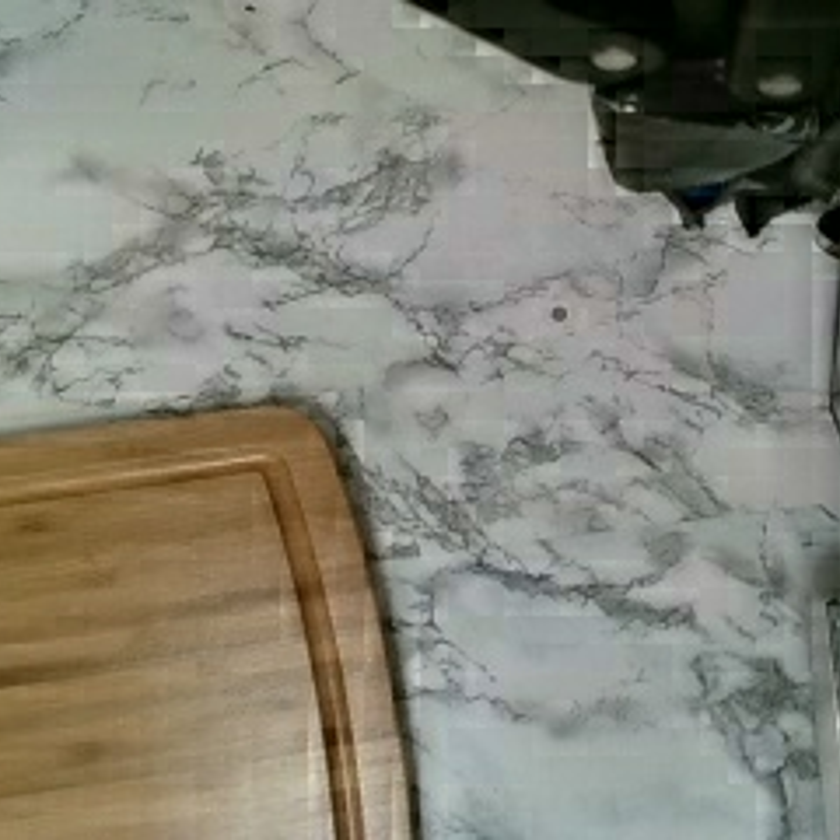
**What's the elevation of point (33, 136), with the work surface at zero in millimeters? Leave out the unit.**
0

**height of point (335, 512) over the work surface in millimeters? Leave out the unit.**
19

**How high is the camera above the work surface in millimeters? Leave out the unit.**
412

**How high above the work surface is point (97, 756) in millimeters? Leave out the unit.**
18

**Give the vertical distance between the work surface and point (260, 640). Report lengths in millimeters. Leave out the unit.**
18

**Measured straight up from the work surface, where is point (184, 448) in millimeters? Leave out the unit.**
18

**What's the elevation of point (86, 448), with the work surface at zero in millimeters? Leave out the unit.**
18

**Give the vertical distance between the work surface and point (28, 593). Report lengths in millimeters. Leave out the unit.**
18

